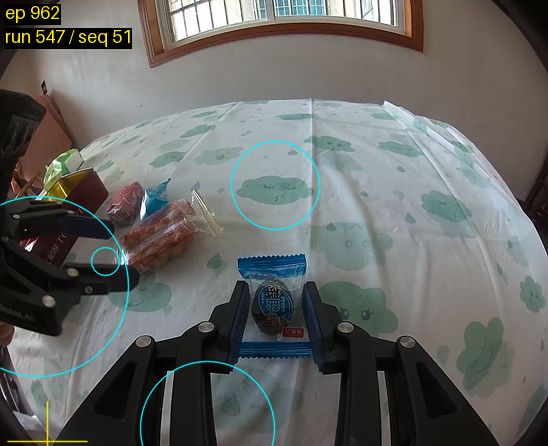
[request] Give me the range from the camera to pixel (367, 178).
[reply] Approximately 8.1 inches.
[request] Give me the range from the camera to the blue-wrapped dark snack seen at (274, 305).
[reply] Approximately 4.2 inches.
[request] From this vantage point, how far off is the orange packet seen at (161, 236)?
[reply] Approximately 5.8 inches.
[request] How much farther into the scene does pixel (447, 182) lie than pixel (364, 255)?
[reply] Approximately 2.0 inches.
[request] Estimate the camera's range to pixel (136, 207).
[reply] Approximately 7.9 inches.
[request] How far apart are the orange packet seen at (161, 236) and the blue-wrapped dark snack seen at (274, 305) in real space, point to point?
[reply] Approximately 4.1 inches.
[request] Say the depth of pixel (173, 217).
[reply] Approximately 6.1 inches.
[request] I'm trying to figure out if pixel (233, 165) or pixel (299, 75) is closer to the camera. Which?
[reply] Pixel (233, 165).
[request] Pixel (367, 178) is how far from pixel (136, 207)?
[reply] Approximately 10.1 inches.
